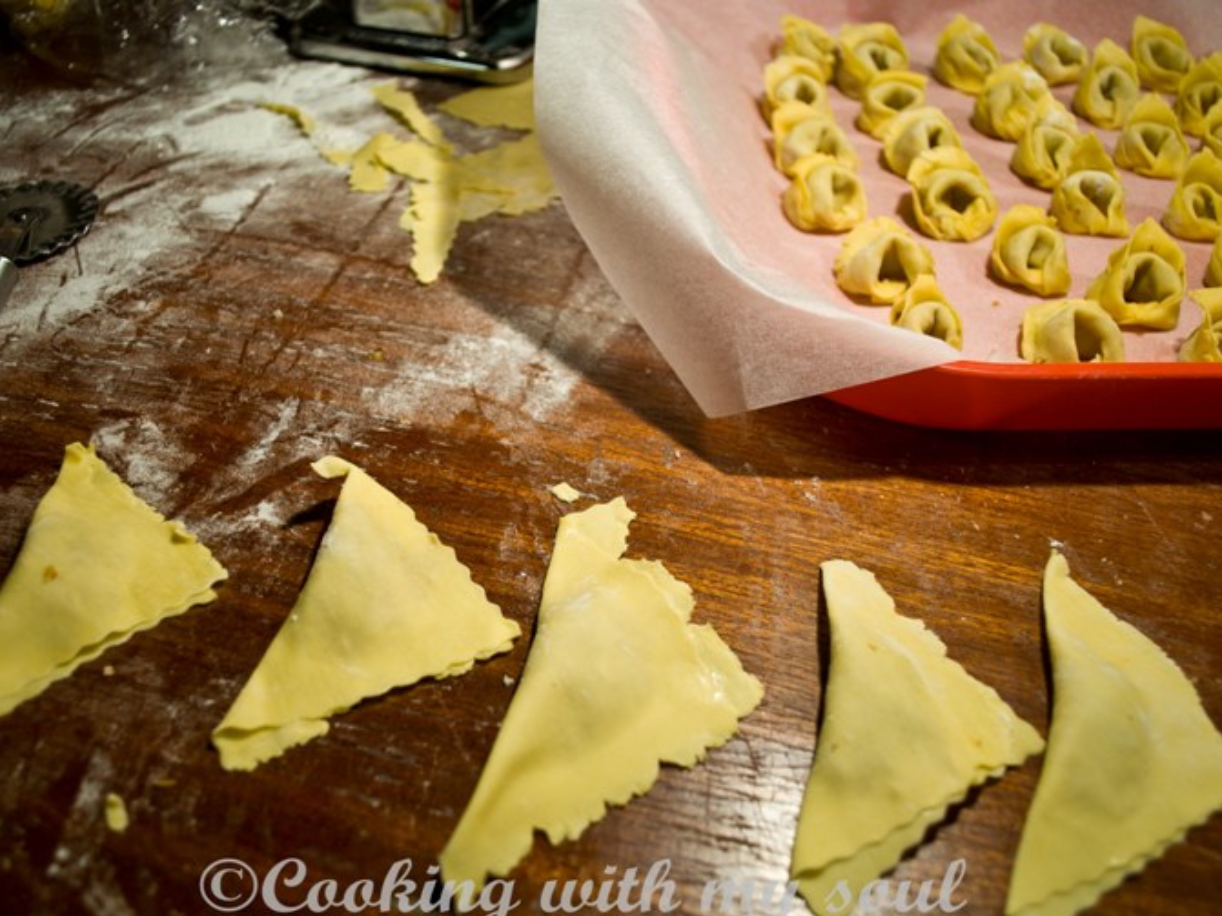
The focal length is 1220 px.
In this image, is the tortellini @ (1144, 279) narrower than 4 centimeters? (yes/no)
yes

